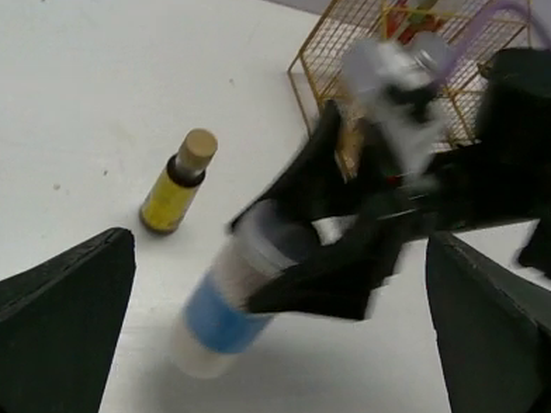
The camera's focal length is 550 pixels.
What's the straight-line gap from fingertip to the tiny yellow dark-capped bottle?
13.9 inches
